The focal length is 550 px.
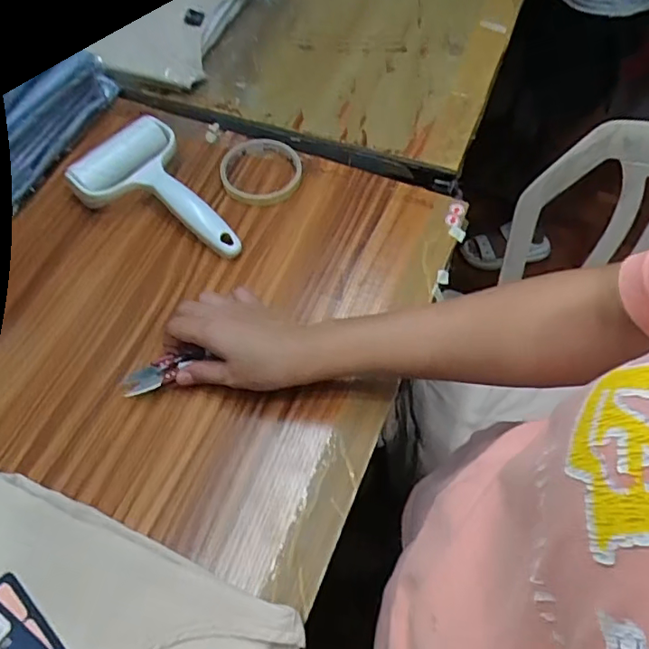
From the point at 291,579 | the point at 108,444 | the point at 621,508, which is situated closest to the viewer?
the point at 621,508

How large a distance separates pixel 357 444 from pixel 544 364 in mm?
160

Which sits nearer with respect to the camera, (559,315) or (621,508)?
(621,508)

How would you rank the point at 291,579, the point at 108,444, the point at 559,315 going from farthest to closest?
the point at 108,444
the point at 291,579
the point at 559,315

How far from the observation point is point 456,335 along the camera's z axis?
0.39 metres

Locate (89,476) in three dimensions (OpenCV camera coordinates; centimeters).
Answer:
(-18.2, 11.8, 43.2)

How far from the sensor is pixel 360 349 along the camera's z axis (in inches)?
16.03

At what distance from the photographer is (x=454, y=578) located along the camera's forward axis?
0.26m

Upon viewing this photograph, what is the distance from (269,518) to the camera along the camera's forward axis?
1.386ft

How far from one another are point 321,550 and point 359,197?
1.117 feet

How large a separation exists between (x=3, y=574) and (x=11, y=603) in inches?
0.79

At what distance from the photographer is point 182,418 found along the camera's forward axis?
1.508 ft

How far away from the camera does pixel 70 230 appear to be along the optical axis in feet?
1.90

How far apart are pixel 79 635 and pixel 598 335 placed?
0.38 m

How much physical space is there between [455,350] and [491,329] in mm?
29

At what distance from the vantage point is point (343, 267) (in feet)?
1.77

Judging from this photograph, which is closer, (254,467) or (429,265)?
(254,467)

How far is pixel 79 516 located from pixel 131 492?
43mm

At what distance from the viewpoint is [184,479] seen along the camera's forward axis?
0.44 m

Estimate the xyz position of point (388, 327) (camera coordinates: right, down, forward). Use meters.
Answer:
(0.046, 0.002, 0.403)

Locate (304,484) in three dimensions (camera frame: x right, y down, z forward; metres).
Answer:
(-0.016, 0.125, 0.436)

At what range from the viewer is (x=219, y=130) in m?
0.63

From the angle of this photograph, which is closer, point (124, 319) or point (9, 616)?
point (9, 616)
